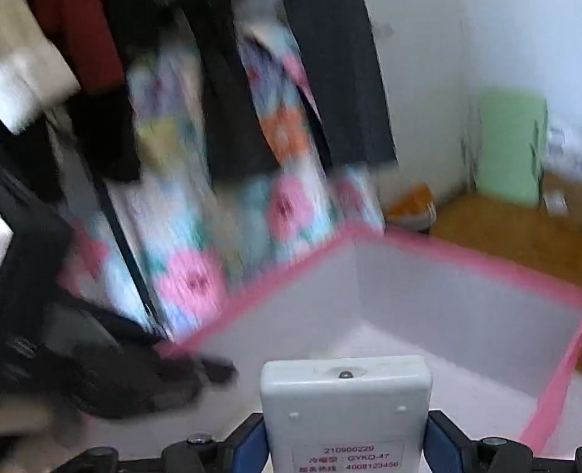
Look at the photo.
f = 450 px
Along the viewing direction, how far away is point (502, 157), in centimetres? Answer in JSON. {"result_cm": 225}
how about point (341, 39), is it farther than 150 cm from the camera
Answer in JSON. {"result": false}
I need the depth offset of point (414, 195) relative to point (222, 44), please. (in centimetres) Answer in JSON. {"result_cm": 67}
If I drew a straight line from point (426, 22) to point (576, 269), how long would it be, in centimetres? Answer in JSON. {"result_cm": 129}
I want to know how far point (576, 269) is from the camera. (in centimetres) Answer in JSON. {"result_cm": 161}
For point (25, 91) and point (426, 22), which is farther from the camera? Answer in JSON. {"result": "point (426, 22)"}
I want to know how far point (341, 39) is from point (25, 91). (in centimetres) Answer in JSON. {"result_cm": 64}
